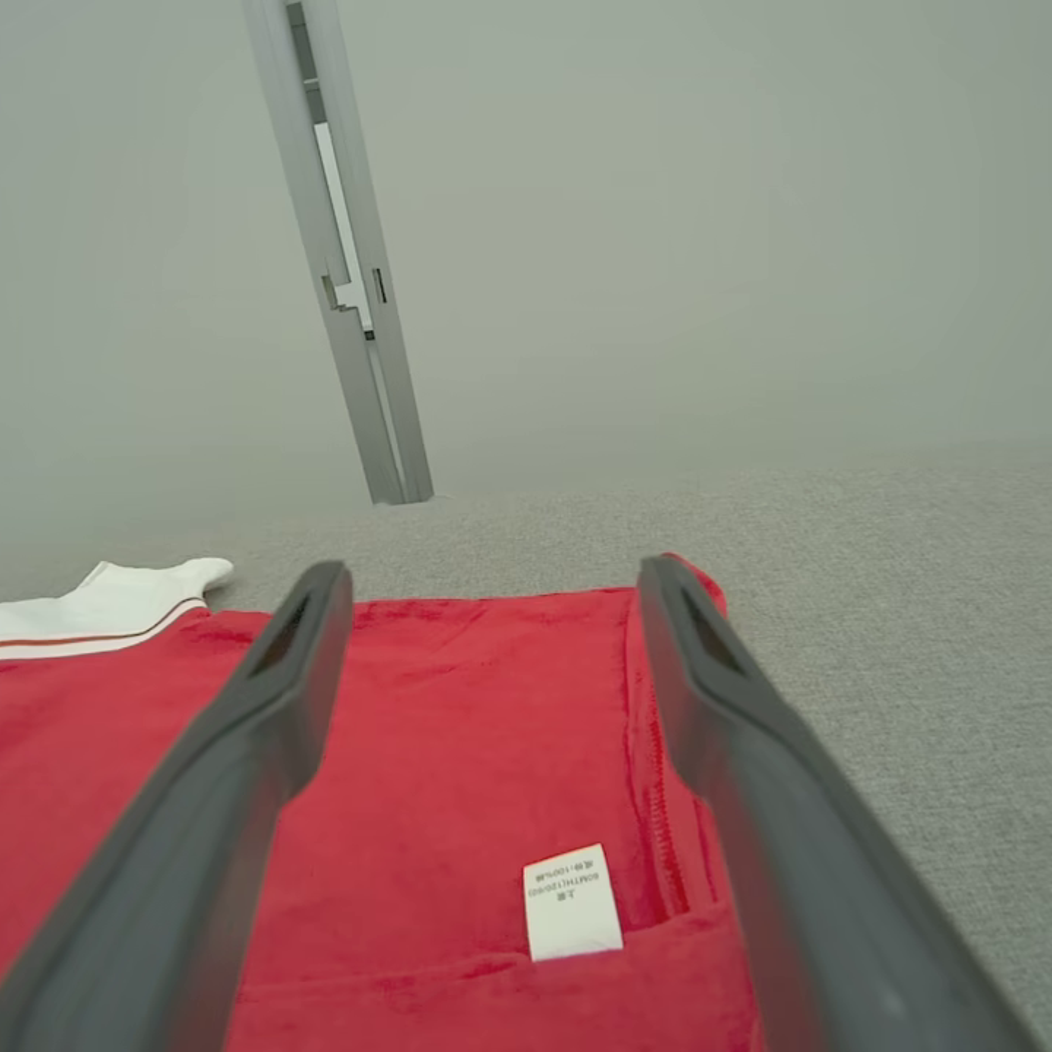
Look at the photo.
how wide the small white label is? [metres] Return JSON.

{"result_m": 0.026}

